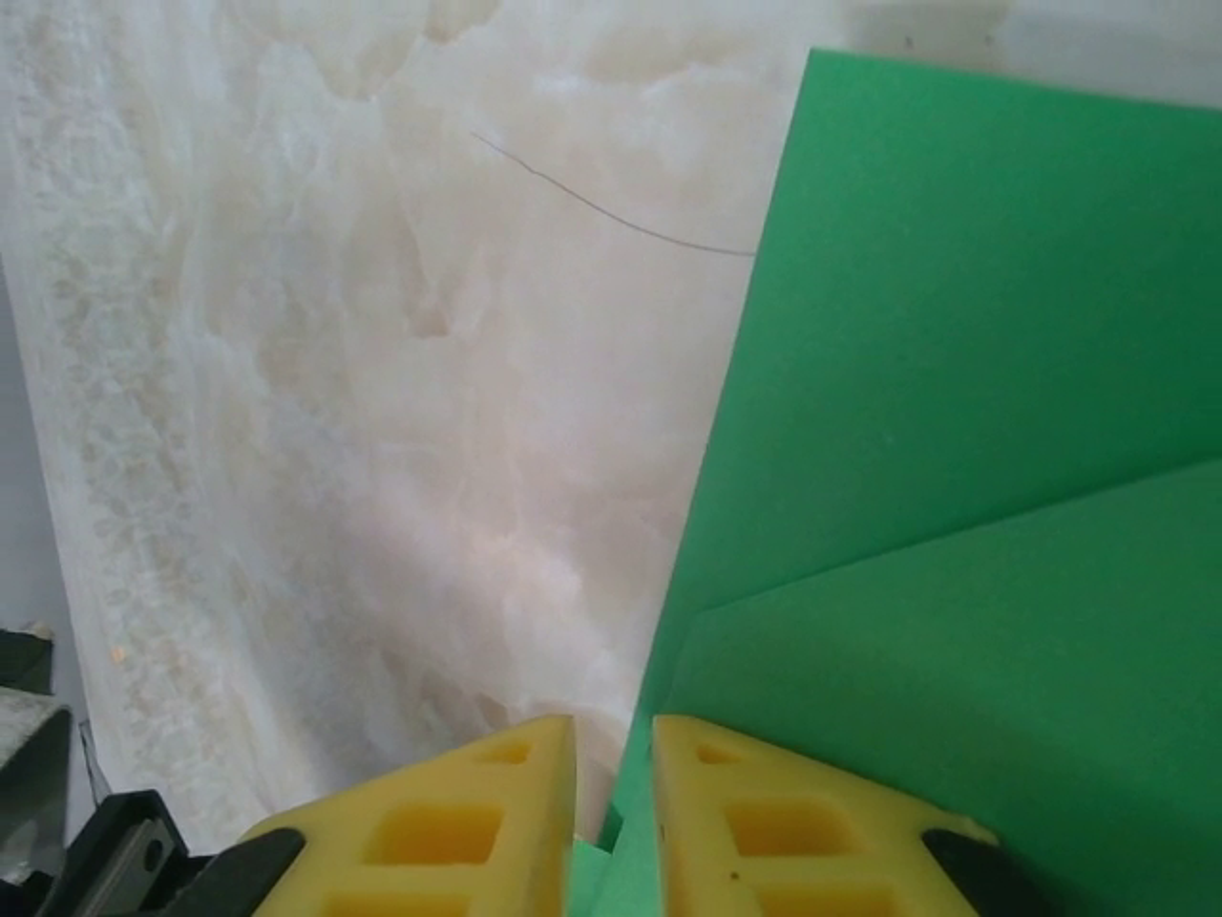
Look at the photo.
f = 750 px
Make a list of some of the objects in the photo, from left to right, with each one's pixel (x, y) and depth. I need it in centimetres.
green paper sheet: [974, 300], 6.0 cm
green paper sheet: [1047, 677], 6.0 cm

